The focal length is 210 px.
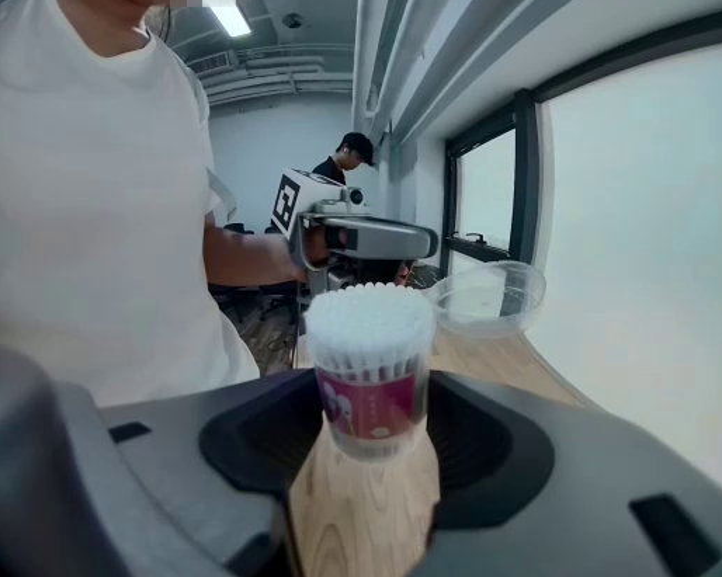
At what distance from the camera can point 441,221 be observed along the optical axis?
169.6 cm

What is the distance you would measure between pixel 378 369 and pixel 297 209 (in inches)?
7.43

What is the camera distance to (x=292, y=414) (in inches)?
2.94

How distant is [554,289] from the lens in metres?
0.76

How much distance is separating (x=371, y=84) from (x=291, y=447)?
3040mm

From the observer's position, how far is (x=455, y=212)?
160.4cm

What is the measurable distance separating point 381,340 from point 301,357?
58.7cm

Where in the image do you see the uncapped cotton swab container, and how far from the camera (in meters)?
(370,379), 0.068 meters

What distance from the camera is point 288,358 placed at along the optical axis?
65.65 inches

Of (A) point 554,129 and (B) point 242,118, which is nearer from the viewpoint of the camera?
(A) point 554,129

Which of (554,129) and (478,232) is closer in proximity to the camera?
(554,129)

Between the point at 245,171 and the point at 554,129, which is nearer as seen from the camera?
the point at 554,129

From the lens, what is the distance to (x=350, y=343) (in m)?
0.07

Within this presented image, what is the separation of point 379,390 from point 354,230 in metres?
0.13

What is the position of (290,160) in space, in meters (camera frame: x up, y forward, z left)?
(1.577, 2.317, 0.913)

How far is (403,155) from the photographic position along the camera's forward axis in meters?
1.95

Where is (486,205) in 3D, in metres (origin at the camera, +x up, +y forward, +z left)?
(0.548, 1.199, -0.836)

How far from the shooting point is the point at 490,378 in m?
0.47
